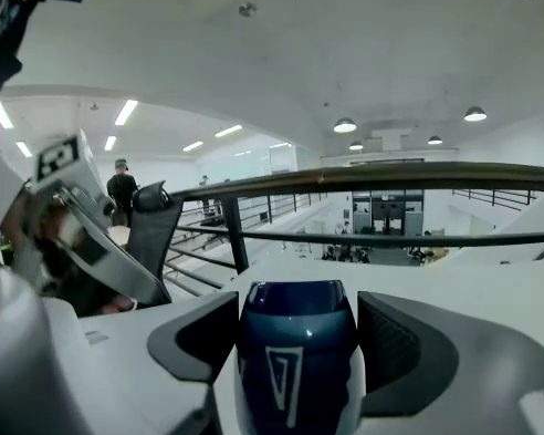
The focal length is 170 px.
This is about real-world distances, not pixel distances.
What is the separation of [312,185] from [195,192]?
2.168 ft

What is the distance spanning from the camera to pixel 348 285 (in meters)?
0.313

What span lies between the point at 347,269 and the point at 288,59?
3.510 m

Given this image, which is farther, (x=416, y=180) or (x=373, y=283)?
(x=416, y=180)

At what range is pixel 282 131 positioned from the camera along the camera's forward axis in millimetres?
3911

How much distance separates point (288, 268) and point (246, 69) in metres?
3.310

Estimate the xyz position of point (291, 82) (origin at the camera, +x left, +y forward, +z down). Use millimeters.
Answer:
(-312, 2894, -2817)

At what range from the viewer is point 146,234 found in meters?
0.788

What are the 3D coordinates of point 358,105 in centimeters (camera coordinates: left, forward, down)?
(-225.4, 359.3, -305.4)

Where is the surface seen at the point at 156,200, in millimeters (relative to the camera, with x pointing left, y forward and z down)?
(648, 864, -88)

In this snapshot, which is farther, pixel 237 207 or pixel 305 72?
pixel 305 72

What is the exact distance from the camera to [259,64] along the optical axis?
2.387 meters

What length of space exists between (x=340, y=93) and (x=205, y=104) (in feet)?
9.889

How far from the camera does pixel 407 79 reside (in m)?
2.284

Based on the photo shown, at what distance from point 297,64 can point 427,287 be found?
3.687 meters

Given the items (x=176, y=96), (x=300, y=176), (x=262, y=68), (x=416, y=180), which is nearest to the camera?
(x=416, y=180)

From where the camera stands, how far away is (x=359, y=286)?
0.984 ft

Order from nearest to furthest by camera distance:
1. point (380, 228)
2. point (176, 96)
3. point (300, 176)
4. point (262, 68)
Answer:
1. point (300, 176)
2. point (176, 96)
3. point (262, 68)
4. point (380, 228)

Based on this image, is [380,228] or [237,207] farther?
[380,228]

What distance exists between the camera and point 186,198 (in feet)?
3.028

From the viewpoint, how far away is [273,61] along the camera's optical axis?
233.9cm

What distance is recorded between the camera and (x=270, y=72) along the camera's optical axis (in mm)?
2641

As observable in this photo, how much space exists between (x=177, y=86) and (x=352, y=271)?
286.8 centimetres
